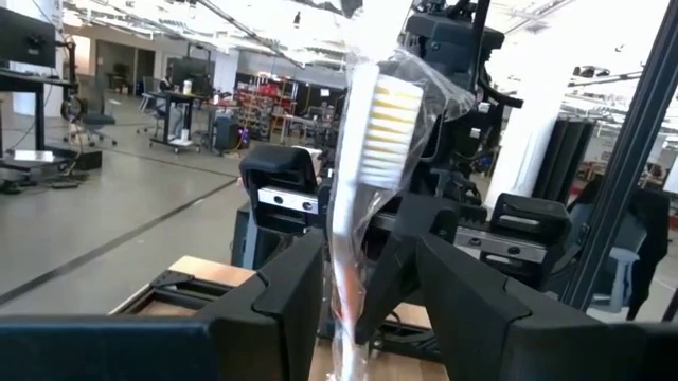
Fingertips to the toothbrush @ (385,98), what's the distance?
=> 48 mm.
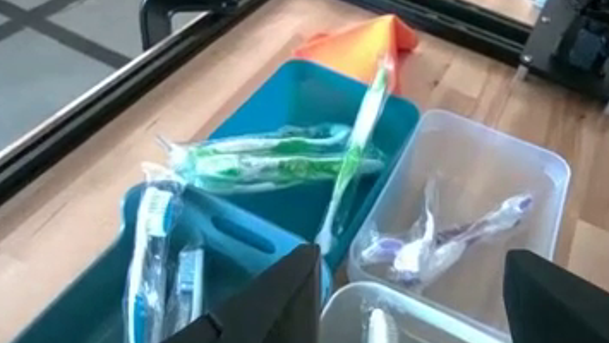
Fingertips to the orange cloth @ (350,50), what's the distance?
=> 438 mm.
